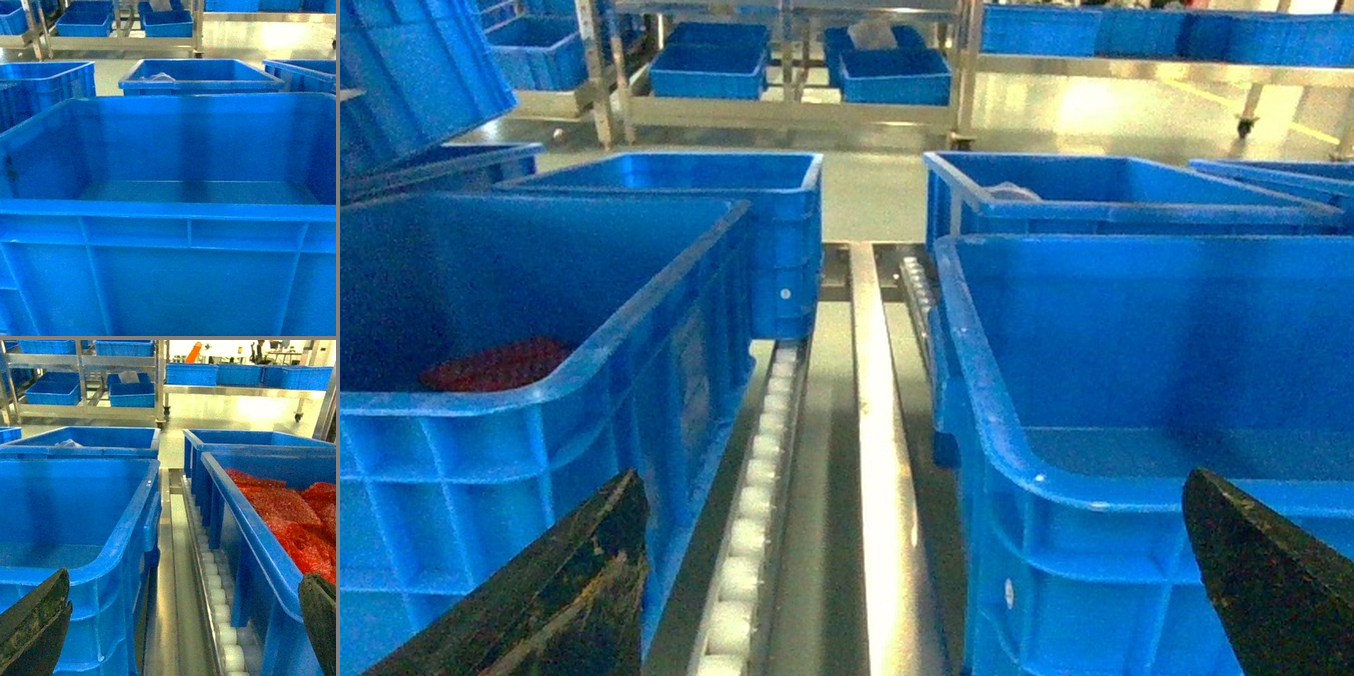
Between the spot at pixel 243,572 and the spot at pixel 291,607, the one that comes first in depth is the spot at pixel 291,607.
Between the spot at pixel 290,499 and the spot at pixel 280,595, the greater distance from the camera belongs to the spot at pixel 290,499.
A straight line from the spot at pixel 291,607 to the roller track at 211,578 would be 312 mm long.
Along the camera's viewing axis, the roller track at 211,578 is 477 mm out.
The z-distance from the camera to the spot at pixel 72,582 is 153 mm.
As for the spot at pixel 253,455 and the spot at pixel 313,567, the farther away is the spot at pixel 253,455.
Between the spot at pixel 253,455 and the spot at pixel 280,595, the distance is 496 mm.
